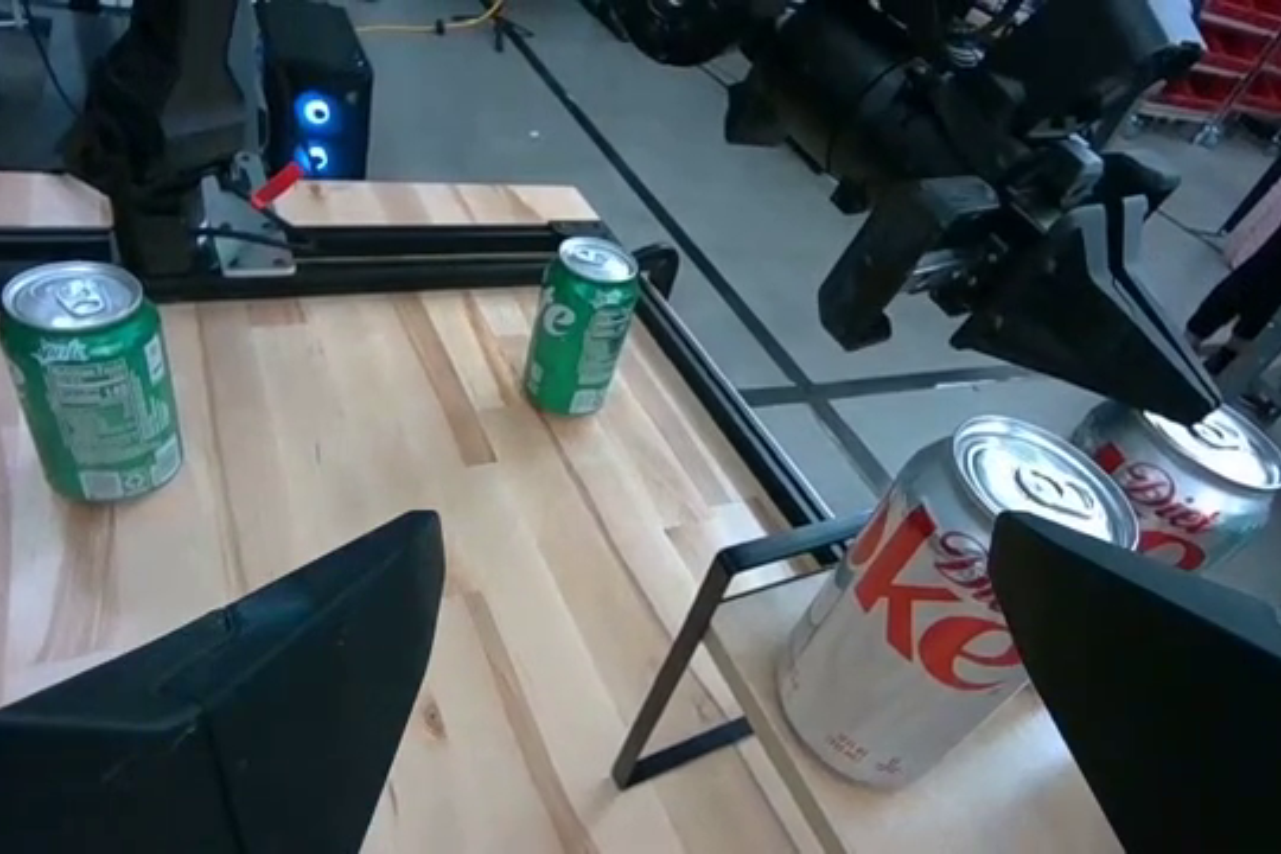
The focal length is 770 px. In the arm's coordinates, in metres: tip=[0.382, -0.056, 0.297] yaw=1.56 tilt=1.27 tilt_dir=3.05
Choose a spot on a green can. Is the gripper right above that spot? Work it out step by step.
Green can: at (81, 323)
Spot straight below the gripper: below the picture
Error right in the picture ≈ -0.245 m
Error up in the picture ≈ 0.225 m
Picture right, in the arm's axes = (cos(yaw), sin(yaw)) = (cos(1.56), sin(1.56)) = (0.011, 1.000)
Picture up, in the arm's axes = (-sin(yaw), cos(yaw)) = (-1.000, 0.011)
Move = error right × picture right + error up × picture up = -0.245 × (0.011, 1.000) + 0.225 × (-1.000, 0.011) = (-0.228, -0.243) m
Target = tip + move = (0.382, -0.056) + (-0.228, -0.243) = (0.154, -0.299) m
Distance to move = √((-0.228)² + (-0.243)²) = 0.333 m
Lined up (within 0.02 m)? 0.333 ≥ 0.02, so no
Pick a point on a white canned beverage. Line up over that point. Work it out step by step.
White canned beverage: at (897, 667)
Spot straight below the gripper: below the picture
Error right in the picture ≈ 0.081 m
Error up in the picture ≈ 0.055 m
Picture right, in the arm's axes = (cos(yaw), sin(yaw)) = (cos(1.56), sin(1.56)) = (0.011, 1.000)
Picture up, in the arm's axes = (-sin(yaw), cos(yaw)) = (-1.000, 0.011)
Move = error right × picture right + error up × picture up = 0.081 × (0.011, 1.000) + 0.055 × (-1.000, 0.011) = (-0.054, 0.082) m
Target = tip + move = (0.382, -0.056) + (-0.054, 0.082) = (0.328, 0.026) m
Distance to move = √((-0.054)² + 0.082²) = 0.098 m
Lined up already (within 0.02 m)? 0.098 ≥ 0.02, so no
